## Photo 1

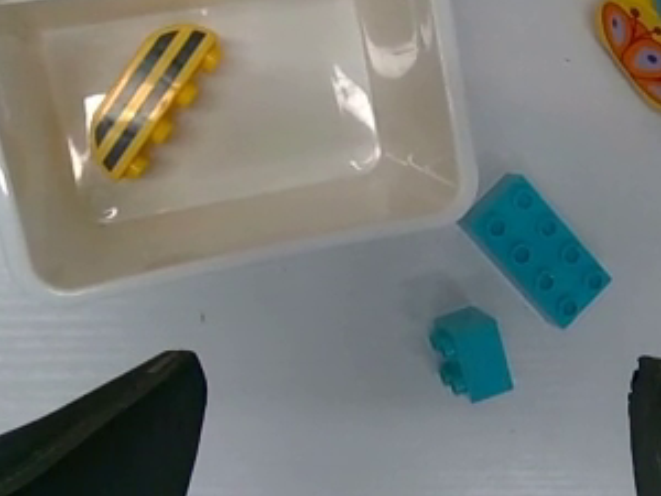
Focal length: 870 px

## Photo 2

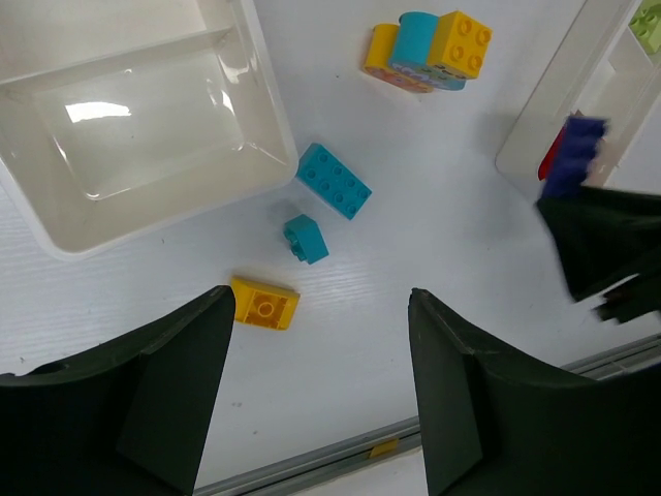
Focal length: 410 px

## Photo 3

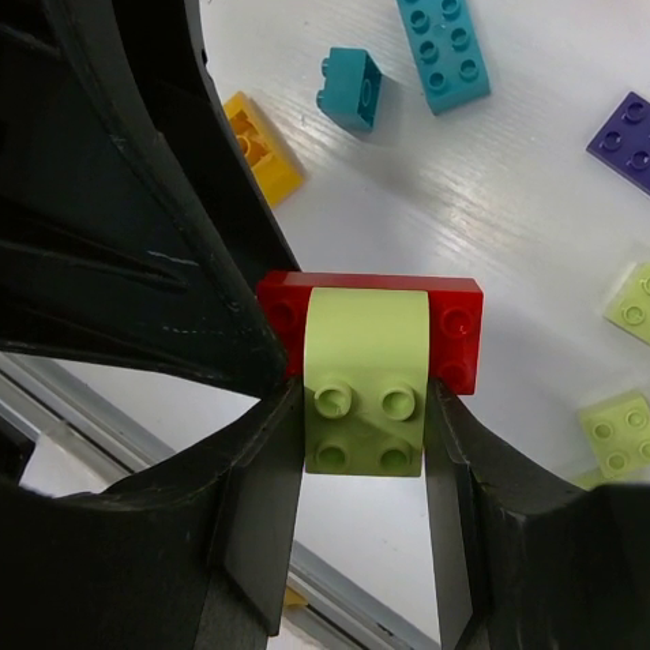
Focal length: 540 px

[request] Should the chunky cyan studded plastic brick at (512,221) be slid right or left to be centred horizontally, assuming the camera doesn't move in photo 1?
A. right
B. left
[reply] B.
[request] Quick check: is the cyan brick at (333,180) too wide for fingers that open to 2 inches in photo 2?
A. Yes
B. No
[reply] B.
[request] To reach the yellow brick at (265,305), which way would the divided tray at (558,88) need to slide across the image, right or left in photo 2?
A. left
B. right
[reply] A.
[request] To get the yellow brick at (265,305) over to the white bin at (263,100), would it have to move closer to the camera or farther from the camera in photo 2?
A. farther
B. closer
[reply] B.
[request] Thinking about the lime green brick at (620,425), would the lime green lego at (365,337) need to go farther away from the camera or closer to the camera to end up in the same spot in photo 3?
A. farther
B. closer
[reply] A.
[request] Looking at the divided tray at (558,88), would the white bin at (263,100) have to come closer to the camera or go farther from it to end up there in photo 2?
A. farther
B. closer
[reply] A.
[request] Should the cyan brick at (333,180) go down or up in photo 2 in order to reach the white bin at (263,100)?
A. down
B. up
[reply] B.
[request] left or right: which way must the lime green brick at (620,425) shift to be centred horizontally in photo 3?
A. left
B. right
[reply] A.
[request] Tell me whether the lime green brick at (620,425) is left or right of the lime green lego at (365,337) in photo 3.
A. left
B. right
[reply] B.
